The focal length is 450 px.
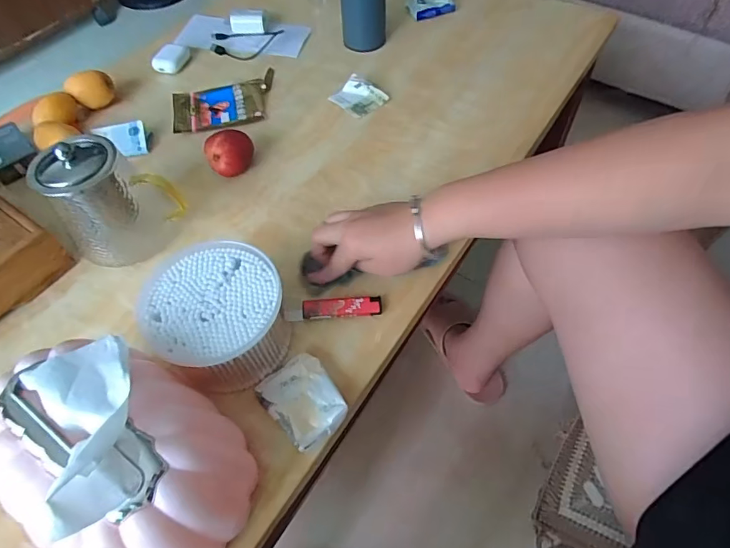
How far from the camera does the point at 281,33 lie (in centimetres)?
73.1

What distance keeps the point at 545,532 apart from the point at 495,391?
0.316 metres

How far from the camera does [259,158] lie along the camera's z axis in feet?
1.919

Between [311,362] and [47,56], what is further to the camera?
[47,56]

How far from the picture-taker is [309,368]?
0.412 m

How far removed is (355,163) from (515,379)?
0.515 meters

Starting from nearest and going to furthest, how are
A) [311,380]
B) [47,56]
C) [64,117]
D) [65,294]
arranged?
[311,380], [65,294], [64,117], [47,56]

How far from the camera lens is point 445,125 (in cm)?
61.9

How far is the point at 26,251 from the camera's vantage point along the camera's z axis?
17.98 inches

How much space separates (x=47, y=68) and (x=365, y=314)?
63.07 inches

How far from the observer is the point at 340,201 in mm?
546

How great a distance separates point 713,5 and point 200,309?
1.203 metres

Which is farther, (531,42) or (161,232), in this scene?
(531,42)

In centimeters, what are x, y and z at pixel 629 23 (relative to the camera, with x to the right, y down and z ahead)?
(62.6, -59.4, 107.3)

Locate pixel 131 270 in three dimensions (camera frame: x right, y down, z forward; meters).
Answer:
(-0.257, -0.004, 0.498)

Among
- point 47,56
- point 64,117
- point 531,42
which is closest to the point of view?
point 64,117

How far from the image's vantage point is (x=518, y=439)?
804 millimetres

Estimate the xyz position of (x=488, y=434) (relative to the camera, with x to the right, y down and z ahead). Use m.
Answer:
(0.223, 0.290, 0.816)

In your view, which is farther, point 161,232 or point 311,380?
point 161,232

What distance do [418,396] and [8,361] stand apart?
0.631 metres

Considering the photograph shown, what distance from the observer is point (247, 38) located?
28.69 inches

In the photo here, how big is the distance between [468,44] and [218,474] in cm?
68.5

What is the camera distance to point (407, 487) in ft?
2.592
